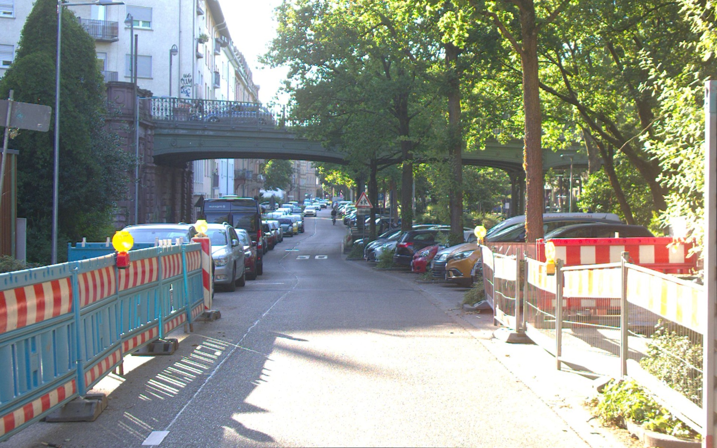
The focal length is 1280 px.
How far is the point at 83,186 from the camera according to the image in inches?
1450

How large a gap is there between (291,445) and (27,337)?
5.91 feet

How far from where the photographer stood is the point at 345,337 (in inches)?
606

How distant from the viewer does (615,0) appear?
36400mm

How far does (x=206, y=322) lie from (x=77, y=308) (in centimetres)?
824

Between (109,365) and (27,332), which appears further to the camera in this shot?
(109,365)

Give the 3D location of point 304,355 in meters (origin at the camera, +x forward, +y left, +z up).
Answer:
(13.32, 0.54, -1.41)

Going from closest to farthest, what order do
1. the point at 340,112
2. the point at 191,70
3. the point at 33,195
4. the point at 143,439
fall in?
1. the point at 143,439
2. the point at 33,195
3. the point at 340,112
4. the point at 191,70

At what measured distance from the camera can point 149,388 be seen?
423 inches

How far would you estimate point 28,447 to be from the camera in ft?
26.5

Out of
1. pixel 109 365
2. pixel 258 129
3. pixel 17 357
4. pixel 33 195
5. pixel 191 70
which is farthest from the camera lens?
pixel 191 70

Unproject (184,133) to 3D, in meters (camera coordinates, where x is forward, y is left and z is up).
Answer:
(62.08, 8.31, 4.17)

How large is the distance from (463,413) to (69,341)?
2970 millimetres

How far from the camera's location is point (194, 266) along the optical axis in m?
15.9

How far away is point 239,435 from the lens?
27.9 ft

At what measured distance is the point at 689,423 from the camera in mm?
8211

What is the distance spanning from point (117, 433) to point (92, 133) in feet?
94.1

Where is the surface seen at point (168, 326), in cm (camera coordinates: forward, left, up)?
(1371, 201, -113)

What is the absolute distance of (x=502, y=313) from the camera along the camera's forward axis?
2010cm

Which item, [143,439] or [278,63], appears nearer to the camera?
[143,439]

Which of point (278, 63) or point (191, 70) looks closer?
point (278, 63)

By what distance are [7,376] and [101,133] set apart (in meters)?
31.1

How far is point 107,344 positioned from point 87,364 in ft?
3.12
